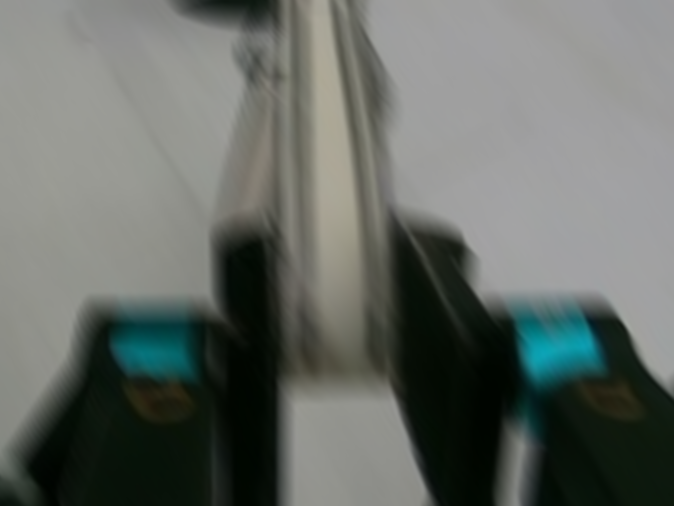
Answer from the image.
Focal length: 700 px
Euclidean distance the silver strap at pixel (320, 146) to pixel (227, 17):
26 cm
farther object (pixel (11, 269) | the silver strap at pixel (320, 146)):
pixel (11, 269)
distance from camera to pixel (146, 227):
26 cm
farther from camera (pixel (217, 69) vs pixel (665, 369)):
pixel (217, 69)
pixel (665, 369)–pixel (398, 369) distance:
17 cm
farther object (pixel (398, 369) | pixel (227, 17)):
pixel (227, 17)
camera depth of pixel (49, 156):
28 cm
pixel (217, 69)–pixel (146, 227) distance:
9 cm
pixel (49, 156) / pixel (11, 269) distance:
6 cm
